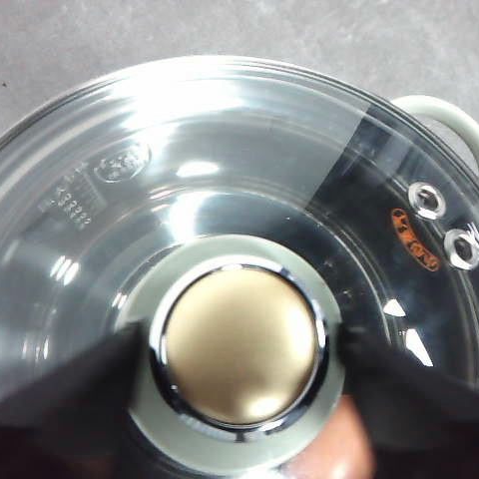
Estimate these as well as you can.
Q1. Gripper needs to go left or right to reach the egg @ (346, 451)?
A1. right

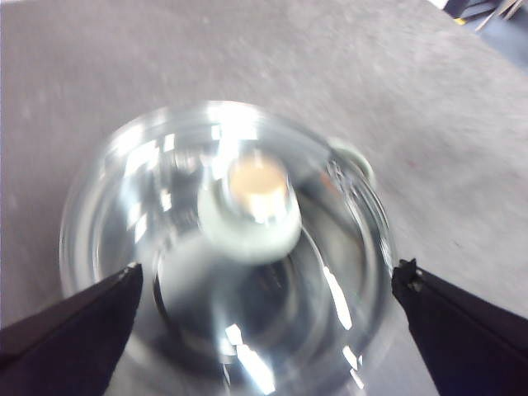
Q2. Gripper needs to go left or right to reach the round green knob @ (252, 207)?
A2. left

